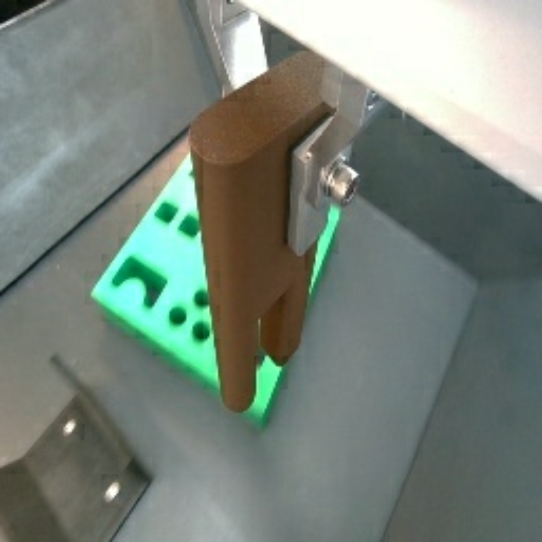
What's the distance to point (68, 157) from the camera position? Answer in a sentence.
In this image, the depth of point (68, 157) is roughly 19.0 inches.

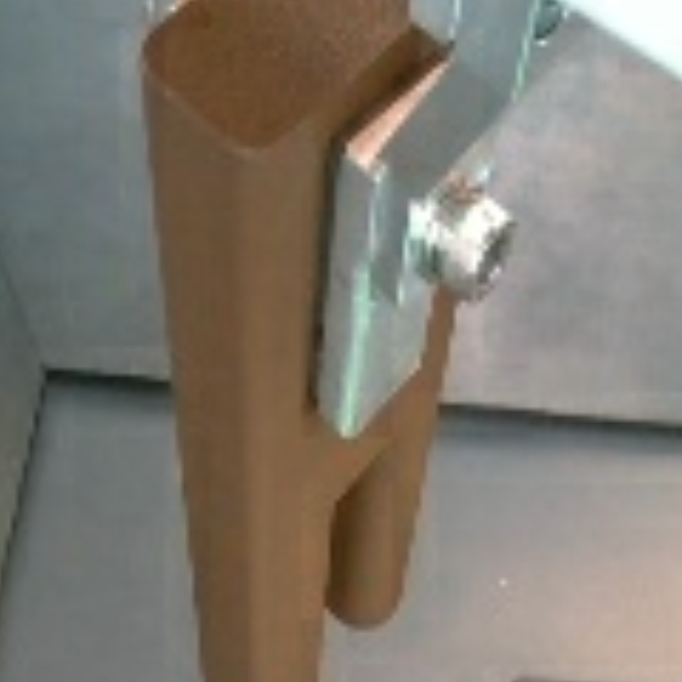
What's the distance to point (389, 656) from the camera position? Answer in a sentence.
In this image, the depth of point (389, 656) is roughly 14.3 inches.

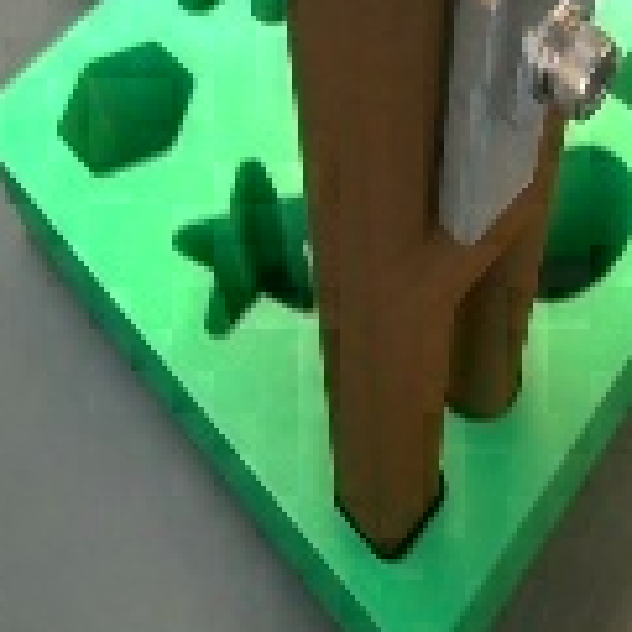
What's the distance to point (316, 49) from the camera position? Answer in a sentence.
In this image, the depth of point (316, 49) is roughly 5.2 inches.

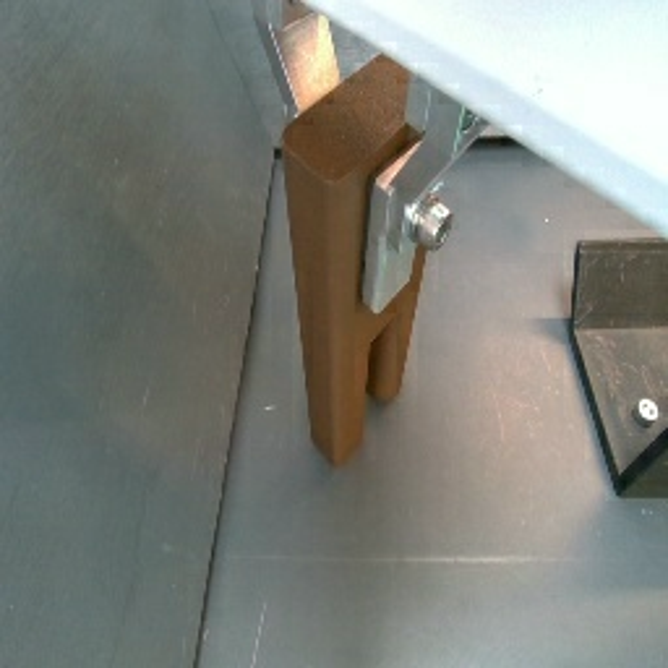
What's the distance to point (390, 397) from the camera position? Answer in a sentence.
In this image, the depth of point (390, 397) is roughly 9.6 inches.

